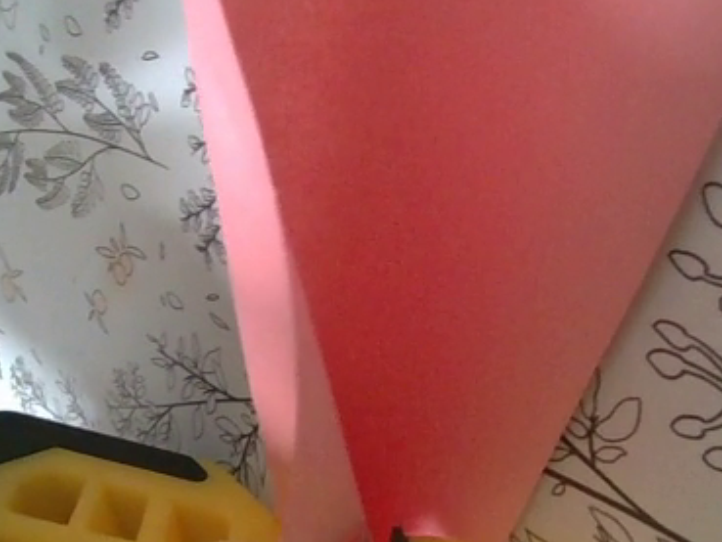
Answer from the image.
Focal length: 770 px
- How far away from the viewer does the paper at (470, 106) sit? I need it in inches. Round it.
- 3 inches.
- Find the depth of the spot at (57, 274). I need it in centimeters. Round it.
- 18 centimeters.
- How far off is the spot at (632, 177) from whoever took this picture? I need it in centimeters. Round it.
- 8 centimeters.
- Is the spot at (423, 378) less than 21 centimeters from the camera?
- Yes.
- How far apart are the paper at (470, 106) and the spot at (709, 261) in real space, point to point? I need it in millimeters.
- 28 millimeters.
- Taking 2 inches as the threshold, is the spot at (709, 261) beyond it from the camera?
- Yes.
